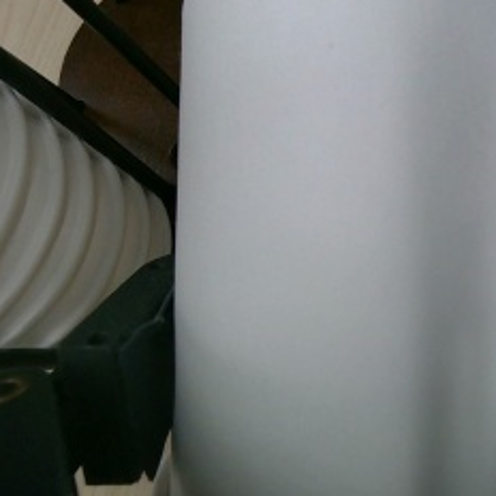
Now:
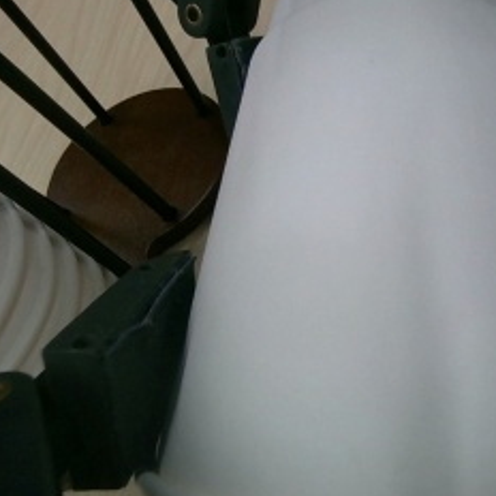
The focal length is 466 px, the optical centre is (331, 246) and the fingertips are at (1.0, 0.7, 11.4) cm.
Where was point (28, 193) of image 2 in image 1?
[34, 79]
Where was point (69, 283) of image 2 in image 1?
[82, 186]
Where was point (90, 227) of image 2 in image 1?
[107, 124]
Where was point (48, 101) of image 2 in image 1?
out of view
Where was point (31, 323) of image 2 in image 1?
[41, 231]
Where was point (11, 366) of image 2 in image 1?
[23, 280]
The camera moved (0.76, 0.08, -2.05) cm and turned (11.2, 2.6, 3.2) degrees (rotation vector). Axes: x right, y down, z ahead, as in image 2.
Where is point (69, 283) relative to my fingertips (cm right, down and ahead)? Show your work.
Match in image 1: (82, 186)
Lens distortion: small, but there's too little parallax to triangulate reliably
Estimated depth ≈ 15.6 cm
Right of the camera = (x - centre x) · depth / focal length = (69 - 331) · 15.6 / 466 = -8.8 cm
Down from the camera = (y - centre y) · depth / focal length = (283 - 246) · 15.6 / 466 = 1.2 cm
Offset = (right, down, depth) - fingertips = (-8.8, 1.2, 15.6) - (1.0, 0.7, 11.4) = (-9.8, 0.5, 4.2) cm
Would closing now pinch that exact spot? no
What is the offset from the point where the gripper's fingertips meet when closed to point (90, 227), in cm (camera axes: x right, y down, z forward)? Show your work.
Match in image 1: (107, 124)
Lens distortion: small
Without the rotation = (107, 124) rotated by (-11.2, -2.6, -3.2) degrees = (83, 229)
Parallax in x = 83 - 90 = -7 px, too small to triangulate
Estimated depth ≈ 22.9 cm
Right of the camera = (x - centre x) · depth / focal length = (90 - 331) · 22.9 / 466 = -11.8 cm
Down from the camera = (y - centre y) · depth / focal length = (227 - 246) · 22.9 / 466 = -0.9 cm
Offset = (right, down, depth) - fingertips = (-11.8, -0.9, 22.9) - (1.0, 0.7, 11.4) = (-12.8, -1.6, 11.5) cm
Would closing now pinch that exact spot? no
